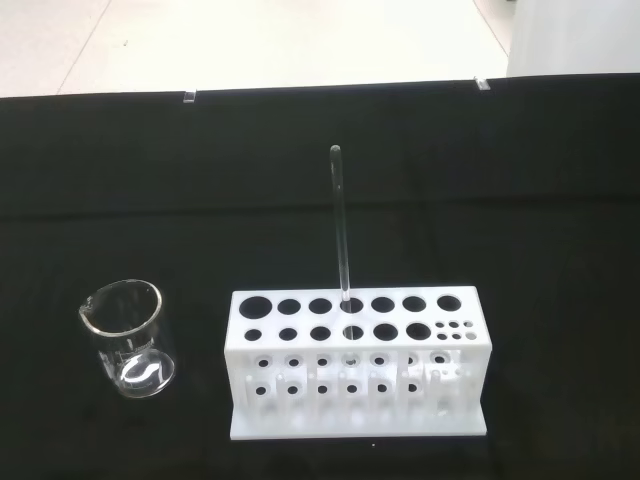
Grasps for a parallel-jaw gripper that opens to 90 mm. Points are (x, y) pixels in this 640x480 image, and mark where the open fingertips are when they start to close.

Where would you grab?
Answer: [[77, 345], [176, 311]]

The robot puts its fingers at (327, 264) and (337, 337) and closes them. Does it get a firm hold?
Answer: Yes

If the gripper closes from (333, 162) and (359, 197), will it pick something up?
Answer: Yes

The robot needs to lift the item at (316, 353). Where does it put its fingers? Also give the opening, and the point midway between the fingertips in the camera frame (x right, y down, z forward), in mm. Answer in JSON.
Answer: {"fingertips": [[310, 196], [369, 173]], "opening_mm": 56, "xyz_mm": [14, -45, 482]}

